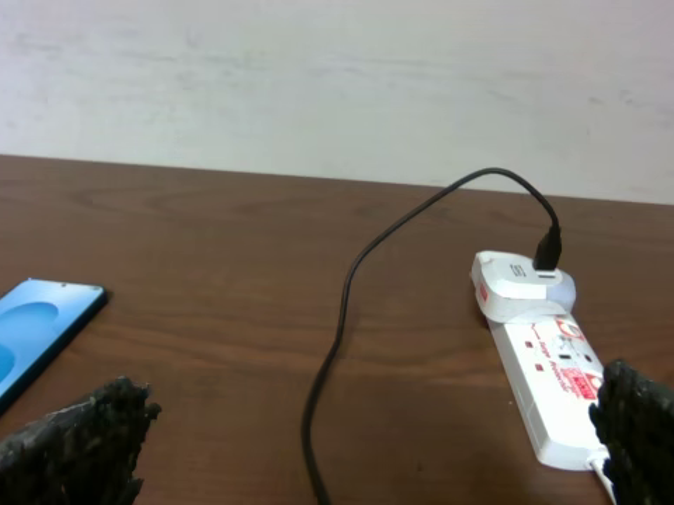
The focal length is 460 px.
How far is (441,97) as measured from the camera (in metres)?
0.536

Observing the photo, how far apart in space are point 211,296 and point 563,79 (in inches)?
18.02

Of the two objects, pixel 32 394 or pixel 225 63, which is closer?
pixel 32 394

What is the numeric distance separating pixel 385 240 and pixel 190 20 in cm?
33.4

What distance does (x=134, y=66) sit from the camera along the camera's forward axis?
0.551 meters

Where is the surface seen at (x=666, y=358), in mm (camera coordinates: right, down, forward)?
(254, 82, 336)

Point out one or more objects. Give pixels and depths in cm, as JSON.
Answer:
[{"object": "wall", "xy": [334, 84], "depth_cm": 54.1}]

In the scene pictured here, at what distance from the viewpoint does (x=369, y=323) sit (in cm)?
36.3

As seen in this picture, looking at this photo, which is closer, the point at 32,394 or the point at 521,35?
the point at 32,394

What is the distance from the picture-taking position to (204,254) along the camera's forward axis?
17.26 inches

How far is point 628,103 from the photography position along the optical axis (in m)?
0.520

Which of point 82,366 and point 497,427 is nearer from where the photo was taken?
point 497,427

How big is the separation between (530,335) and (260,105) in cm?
41.3

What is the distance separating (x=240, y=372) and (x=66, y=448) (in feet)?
0.811

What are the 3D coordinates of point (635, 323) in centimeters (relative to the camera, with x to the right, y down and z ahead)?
(25.1, 6.0, 36.9)

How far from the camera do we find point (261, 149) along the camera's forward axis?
589mm

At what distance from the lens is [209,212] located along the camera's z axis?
510mm

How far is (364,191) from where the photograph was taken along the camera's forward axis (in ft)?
1.879
